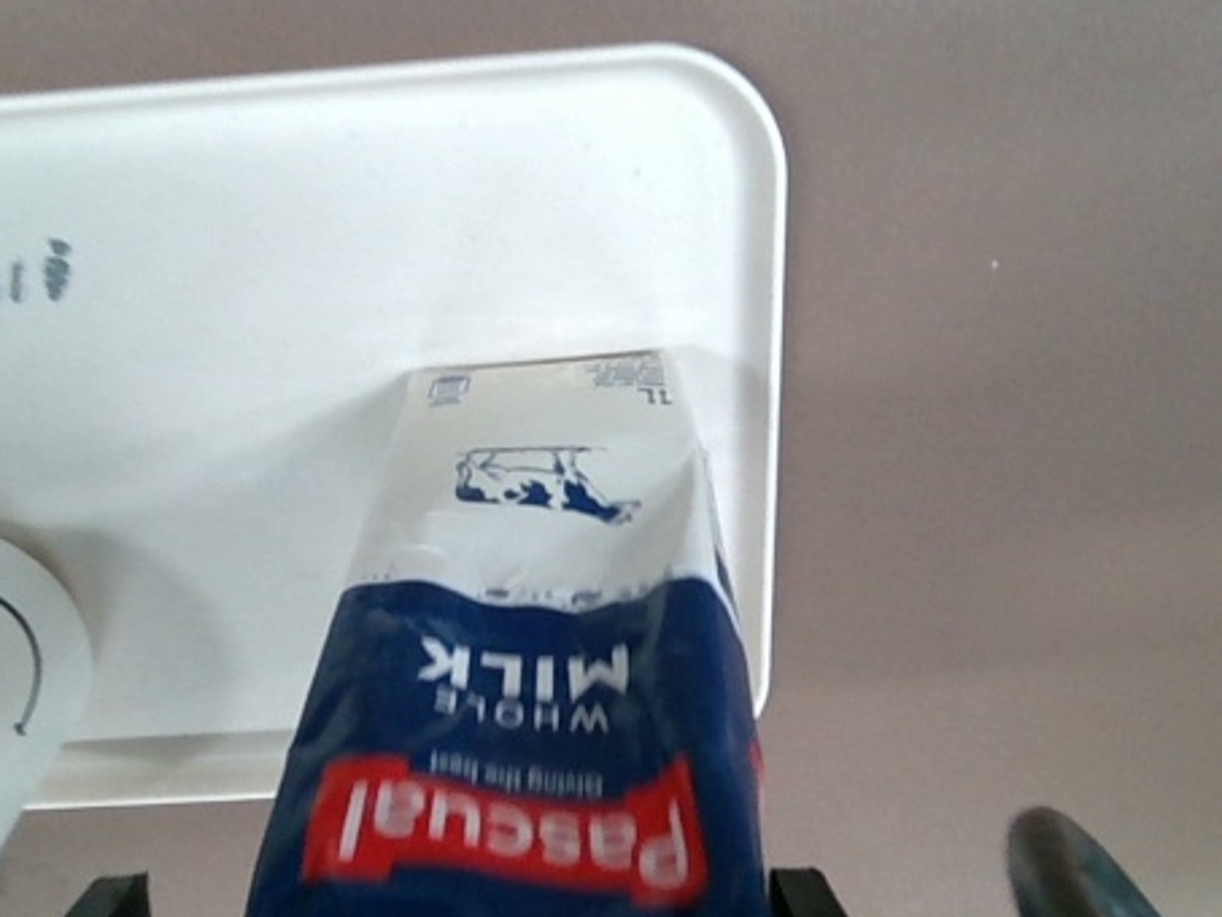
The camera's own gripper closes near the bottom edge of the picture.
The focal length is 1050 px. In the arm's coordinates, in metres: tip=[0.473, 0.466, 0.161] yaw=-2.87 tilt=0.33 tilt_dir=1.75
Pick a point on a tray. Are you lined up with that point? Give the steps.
Tray: at (101, 327)
Spot straight below the gripper: (502, 480)
Offset right in the image ≈ -0.109 m
Offset up in the image ≈ 0.048 m
Image right, in the arm's axes = (cos(yaw), sin(yaw)) = (cos(-2.87), sin(-2.87)) = (-0.963, -0.268)
Image up, in the arm's axes = (-sin(yaw), cos(yaw)) = (0.268, -0.963)
Move = offset right × image right + offset up × image up = -0.109 × (-0.963, -0.268) + 0.048 × (0.268, -0.963) = (0.118, -0.017) m
New position = tip + move = (0.473, 0.466) + (0.118, -0.017) = (0.591, 0.449) m
Distance to move = √(0.118² + (-0.017)²) = 0.119 m
Lined up (within 0.02 m)? 0.119 ≥ 0.02, so no
